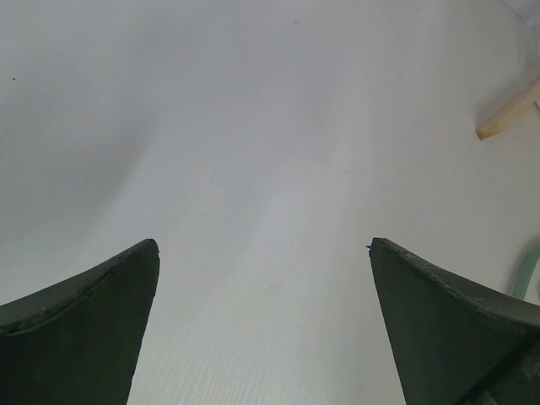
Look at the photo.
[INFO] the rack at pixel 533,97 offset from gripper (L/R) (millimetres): right: 312
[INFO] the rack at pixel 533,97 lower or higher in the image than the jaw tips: higher
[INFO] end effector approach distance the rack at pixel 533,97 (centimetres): 28.0
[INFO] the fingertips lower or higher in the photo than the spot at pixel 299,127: lower
